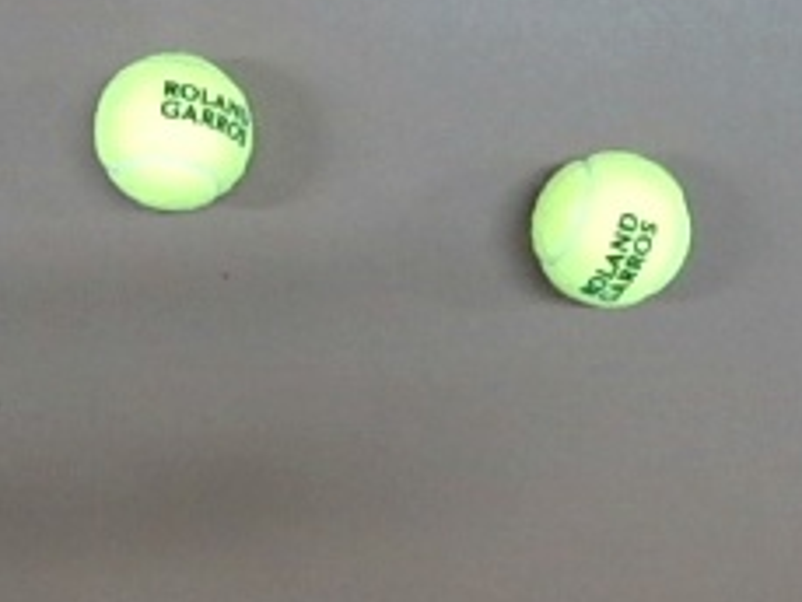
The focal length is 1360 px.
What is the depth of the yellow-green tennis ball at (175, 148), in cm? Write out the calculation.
Physical size: about 6.5 cm
Edge pixels: (175, 54), (175, 208)
Size in the image = 208 - 54 = 154 px
Distance from the camera = focal length * physical size / size in the image = 1360 * 6.5 / 154 = 57.4 cm
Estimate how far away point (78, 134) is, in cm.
62.9
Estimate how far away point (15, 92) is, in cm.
62.5
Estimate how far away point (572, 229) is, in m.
0.577
